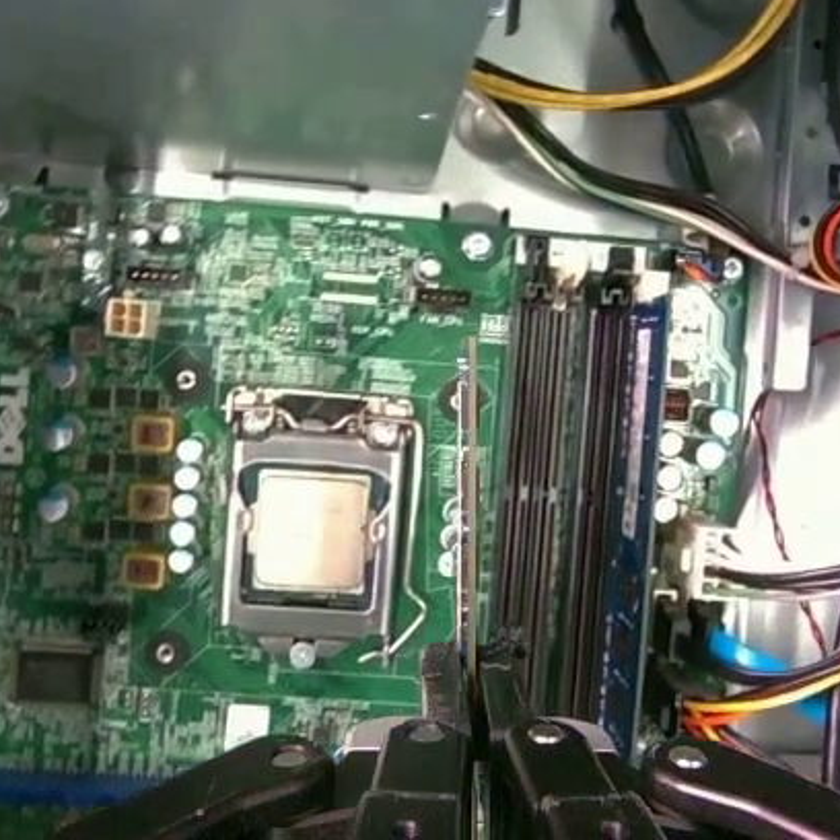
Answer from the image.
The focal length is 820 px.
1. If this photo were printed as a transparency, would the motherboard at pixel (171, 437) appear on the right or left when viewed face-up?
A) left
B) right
A
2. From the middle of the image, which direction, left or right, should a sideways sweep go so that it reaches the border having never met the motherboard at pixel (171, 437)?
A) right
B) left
A
